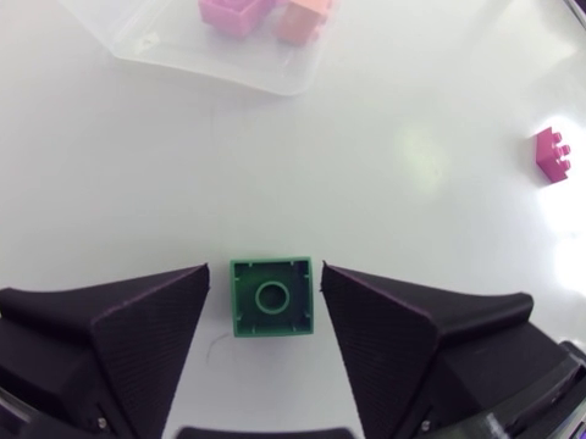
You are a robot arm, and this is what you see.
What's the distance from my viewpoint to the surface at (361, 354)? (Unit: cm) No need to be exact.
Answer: Roughly 7cm.
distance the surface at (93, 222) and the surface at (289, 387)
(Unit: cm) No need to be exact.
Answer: Around 14cm.
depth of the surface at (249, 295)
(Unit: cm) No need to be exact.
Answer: The surface at (249, 295) sits about 11cm away.
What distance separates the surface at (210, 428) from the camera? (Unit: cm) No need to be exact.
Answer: 11cm or so.
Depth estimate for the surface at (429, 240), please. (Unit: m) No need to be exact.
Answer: Close to 0.14m.
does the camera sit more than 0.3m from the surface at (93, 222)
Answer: Nope.
